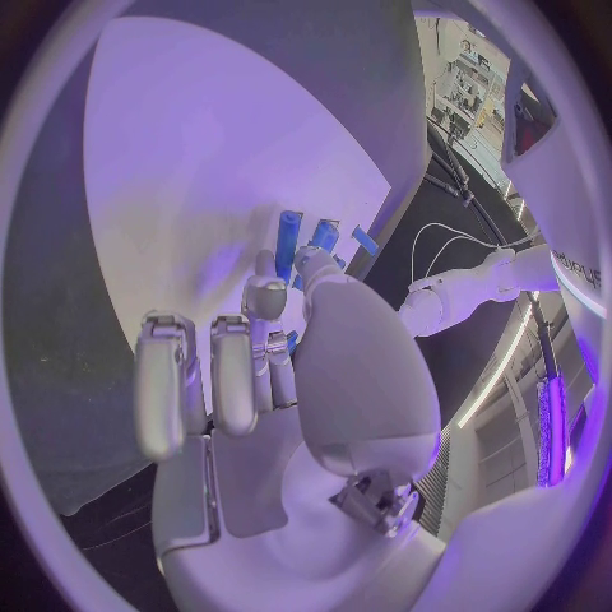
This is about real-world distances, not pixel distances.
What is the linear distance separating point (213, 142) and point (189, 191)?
0.023 meters

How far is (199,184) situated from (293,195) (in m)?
0.075

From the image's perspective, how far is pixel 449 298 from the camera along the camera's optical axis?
32.3 cm

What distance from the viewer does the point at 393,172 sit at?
9.89 inches

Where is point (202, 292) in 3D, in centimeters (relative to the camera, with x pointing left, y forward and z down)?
(7.2, 11.5, -0.8)

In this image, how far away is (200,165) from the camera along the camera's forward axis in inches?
2.60

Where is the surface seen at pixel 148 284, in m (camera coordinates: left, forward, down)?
(0.088, 0.077, -0.010)

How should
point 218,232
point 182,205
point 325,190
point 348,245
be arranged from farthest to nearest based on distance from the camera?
1. point 348,245
2. point 325,190
3. point 218,232
4. point 182,205

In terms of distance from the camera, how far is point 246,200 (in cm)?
10.0

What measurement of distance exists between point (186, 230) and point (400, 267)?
73.0cm

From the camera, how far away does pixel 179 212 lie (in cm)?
7.1

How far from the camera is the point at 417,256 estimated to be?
58.3cm

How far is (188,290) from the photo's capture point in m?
0.104

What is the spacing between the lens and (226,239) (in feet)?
0.347

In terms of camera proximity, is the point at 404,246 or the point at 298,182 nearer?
the point at 298,182

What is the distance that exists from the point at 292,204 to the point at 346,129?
7.6 cm

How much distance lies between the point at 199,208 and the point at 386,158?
26.1 centimetres

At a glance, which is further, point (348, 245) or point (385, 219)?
point (385, 219)

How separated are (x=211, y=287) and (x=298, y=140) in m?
0.106

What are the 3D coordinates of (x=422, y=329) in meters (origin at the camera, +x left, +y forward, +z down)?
(-0.290, 0.347, 0.046)

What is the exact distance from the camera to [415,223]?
57.5 cm

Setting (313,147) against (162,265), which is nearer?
(162,265)

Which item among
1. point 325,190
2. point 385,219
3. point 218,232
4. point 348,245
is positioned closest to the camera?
point 218,232
